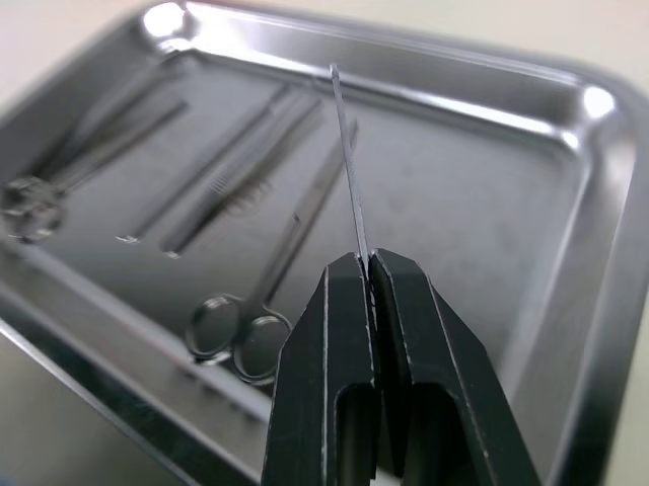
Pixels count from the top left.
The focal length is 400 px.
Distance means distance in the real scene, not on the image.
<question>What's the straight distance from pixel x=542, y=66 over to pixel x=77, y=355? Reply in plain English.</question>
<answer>Approximately 21.7 centimeters.</answer>
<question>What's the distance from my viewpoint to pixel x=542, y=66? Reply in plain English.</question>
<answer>The camera is 17.2 centimeters from pixel x=542, y=66.</answer>
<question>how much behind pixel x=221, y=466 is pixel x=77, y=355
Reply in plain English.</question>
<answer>It's 2.6 centimeters deeper.</answer>
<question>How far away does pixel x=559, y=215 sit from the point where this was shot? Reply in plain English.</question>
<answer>Close to 14.9 centimeters.</answer>
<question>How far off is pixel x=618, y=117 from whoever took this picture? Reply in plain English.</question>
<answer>Approximately 15.1 centimeters.</answer>
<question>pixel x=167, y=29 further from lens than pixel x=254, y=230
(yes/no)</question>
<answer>Yes.</answer>
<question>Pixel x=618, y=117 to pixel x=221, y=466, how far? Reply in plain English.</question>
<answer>Around 18.4 centimeters, point to point.</answer>
